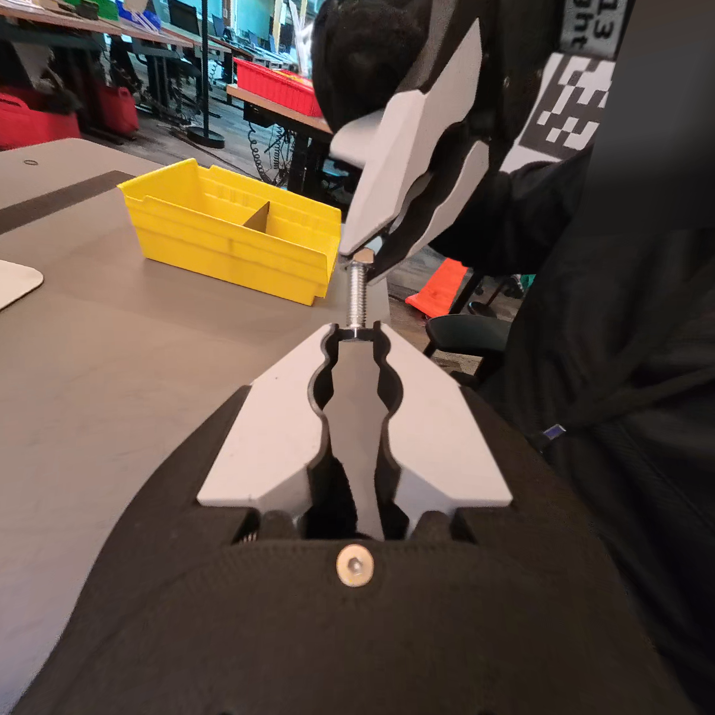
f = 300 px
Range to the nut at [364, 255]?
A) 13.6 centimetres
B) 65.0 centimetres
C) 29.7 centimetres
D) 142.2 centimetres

A)

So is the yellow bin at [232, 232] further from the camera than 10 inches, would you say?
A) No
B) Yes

B)

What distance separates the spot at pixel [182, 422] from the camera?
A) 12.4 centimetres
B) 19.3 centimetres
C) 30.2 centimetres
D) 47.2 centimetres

C)

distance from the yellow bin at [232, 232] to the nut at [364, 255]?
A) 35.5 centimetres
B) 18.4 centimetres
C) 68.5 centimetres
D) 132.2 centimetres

A)

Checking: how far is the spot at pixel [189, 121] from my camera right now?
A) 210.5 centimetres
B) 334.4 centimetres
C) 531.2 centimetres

B)

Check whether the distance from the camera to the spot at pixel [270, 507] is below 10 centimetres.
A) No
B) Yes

B)

